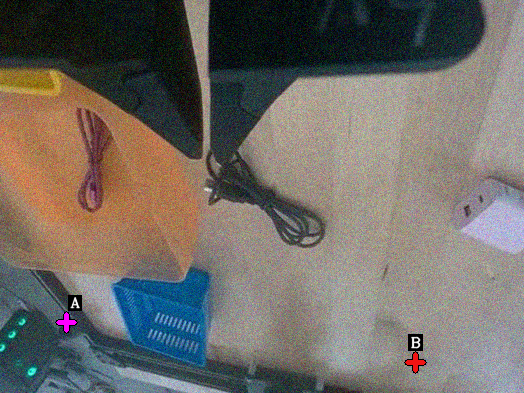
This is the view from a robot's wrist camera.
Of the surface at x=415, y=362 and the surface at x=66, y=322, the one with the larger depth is the surface at x=66, y=322.
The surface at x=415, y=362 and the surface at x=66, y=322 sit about 578 mm from each other.
